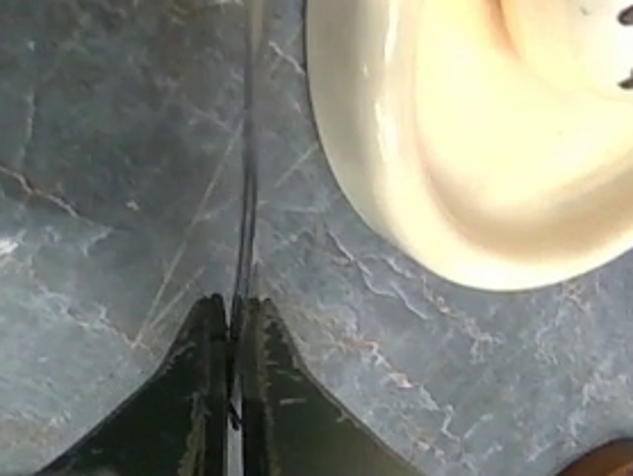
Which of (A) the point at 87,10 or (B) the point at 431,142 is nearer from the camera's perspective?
(A) the point at 87,10

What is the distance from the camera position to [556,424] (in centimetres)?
31.7

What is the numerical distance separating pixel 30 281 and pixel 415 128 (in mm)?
71

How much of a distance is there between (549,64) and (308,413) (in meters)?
0.085

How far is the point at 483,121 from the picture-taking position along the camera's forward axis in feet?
0.586

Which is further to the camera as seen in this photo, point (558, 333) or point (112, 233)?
point (558, 333)

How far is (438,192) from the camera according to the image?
17.7cm

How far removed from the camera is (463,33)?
161 millimetres

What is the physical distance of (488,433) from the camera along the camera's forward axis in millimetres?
286

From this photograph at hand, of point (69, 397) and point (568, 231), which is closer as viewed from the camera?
point (69, 397)

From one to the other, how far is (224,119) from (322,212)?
0.037 m

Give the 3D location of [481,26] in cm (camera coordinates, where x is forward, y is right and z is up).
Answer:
(16.2, 2.9, 3.8)

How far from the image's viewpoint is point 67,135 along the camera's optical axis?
5.24 inches

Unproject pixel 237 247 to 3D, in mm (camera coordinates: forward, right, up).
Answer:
(170, -15, -2)

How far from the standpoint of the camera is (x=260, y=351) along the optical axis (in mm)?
121

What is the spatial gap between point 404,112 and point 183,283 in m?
0.051

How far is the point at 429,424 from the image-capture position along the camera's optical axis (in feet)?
0.848

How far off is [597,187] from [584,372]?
0.358 feet

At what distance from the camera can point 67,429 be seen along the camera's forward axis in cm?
16.9

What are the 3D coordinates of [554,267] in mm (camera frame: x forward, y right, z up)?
(214, 55, -7)

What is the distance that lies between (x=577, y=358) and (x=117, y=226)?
0.193 meters

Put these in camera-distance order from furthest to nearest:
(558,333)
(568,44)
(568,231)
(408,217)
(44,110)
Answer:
(558,333), (568,231), (408,217), (568,44), (44,110)

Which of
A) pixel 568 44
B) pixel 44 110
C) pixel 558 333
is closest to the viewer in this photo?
pixel 44 110
